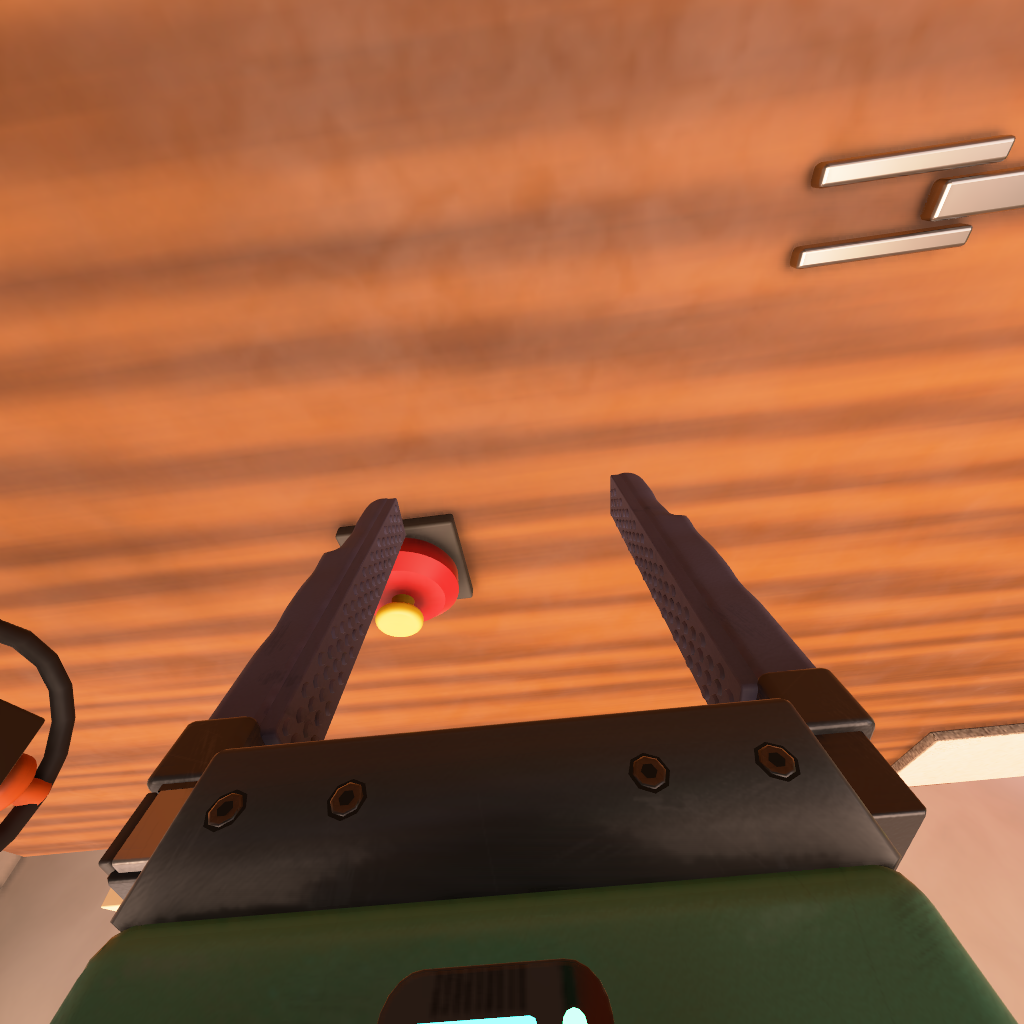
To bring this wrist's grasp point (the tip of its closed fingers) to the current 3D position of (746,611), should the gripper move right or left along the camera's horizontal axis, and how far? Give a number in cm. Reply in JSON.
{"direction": "right", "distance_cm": 5.1}

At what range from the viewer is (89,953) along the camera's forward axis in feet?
5.83

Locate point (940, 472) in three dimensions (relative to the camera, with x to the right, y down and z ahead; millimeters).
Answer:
(267, -25, 269)

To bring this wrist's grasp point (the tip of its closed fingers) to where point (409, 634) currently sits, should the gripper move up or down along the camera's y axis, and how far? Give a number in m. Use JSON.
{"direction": "down", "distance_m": 0.077}

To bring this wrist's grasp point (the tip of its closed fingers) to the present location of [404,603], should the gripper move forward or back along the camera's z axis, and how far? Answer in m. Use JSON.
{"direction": "forward", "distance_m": 0.084}

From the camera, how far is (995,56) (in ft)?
0.49

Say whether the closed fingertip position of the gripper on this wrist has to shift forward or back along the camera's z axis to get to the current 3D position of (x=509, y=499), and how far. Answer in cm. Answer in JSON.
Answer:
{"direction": "forward", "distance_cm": 9.9}

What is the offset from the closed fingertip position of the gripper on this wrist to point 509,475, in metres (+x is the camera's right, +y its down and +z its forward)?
(0.001, -0.019, 0.087)

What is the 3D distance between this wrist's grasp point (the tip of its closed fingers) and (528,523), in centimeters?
11.4

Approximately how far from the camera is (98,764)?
483mm

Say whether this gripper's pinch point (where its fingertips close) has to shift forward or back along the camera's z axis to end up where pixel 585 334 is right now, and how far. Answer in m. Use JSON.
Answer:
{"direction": "forward", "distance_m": 0.037}

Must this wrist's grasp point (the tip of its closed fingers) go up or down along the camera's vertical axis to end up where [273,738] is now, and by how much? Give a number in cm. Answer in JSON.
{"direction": "down", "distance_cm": 4.3}

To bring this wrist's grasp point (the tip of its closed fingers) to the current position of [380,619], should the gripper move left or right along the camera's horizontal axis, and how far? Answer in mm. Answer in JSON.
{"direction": "left", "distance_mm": 74}

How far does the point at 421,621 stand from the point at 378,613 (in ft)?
0.08

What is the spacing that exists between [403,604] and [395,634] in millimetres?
24

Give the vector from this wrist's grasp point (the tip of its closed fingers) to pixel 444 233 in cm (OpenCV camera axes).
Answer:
(-2.5, -11.1, 0.8)

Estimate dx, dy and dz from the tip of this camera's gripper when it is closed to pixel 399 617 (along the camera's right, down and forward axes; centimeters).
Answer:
(-6.2, 6.4, 8.2)

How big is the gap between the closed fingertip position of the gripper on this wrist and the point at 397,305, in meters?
0.10

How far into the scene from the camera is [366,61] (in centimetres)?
14.4
